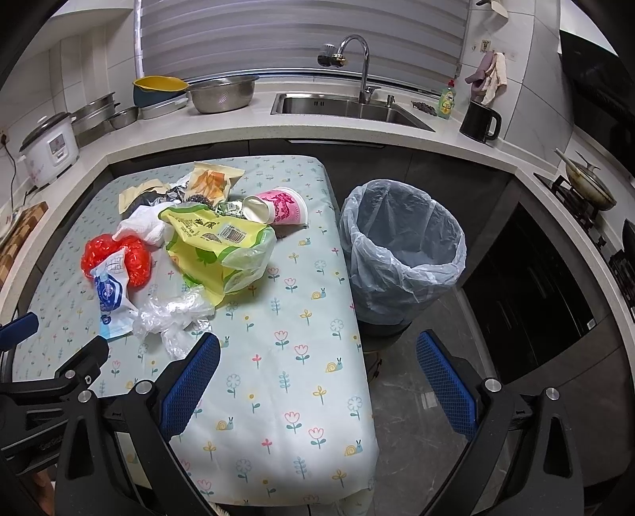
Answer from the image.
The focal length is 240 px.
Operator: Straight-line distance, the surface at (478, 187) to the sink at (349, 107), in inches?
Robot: Estimated: 26.0 inches.
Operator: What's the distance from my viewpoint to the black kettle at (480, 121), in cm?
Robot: That's 70.9 centimeters.
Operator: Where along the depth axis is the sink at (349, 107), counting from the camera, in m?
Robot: 0.946 meters.
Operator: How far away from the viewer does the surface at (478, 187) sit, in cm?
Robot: Its depth is about 79.1 centimeters.
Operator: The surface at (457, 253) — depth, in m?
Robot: Its depth is about 0.410 meters.
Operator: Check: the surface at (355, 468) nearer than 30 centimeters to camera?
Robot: Yes
